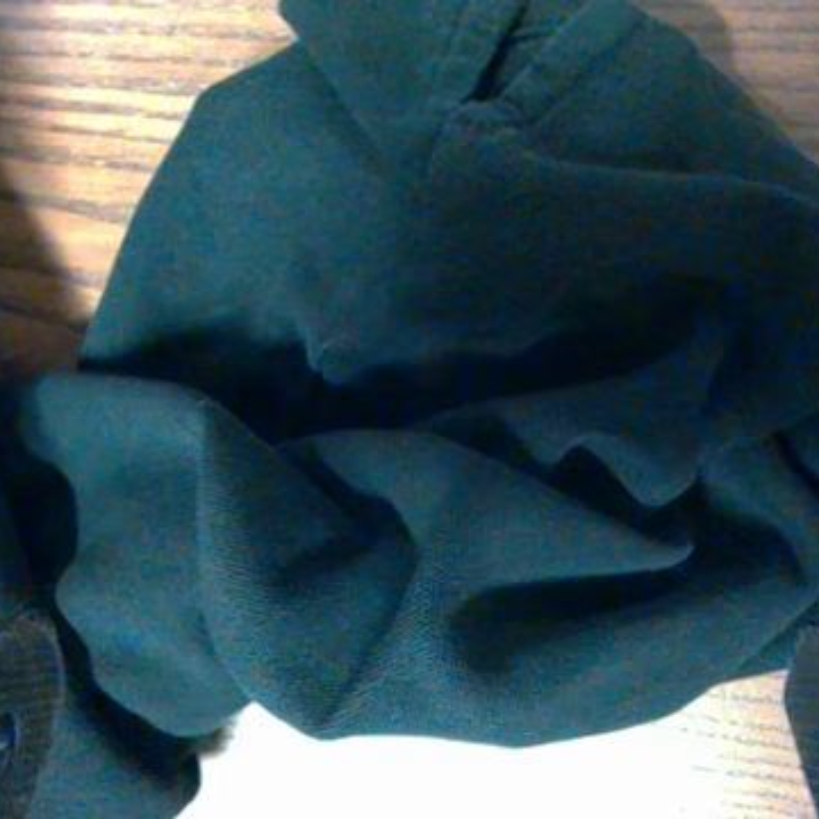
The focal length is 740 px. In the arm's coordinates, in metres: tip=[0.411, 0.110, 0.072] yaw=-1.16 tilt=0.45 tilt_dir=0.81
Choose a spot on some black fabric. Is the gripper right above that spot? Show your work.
Black fabric: pixel (465, 467)
Where the gripper would land: (462, 602)
Error right in the picture ≈ 0.000 m
Error up in the picture ≈ 0.023 m
Picture right, in the arm's axes = (cos(yaw), sin(yaw)) = (cos(-1.16), sin(-1.16)) = (0.399, -0.917)
Picture up, in the arm's axes = (-sin(yaw), cos(yaw)) = (0.917, 0.399)
Move = error right * picture right + error up * picture up = 0.000 * (0.399, -0.917) + 0.023 * (0.917, 0.399) = (0.021, 0.009) m
Target = tip + move = (0.411, 0.110) + (0.021, 0.009) = (0.432, 0.119) m
Distance to move = sqrt(0.021^2 + 0.009^2) = 0.023 m
Lined up (within 0.02 m)? 0.023 >= 0.02, so no
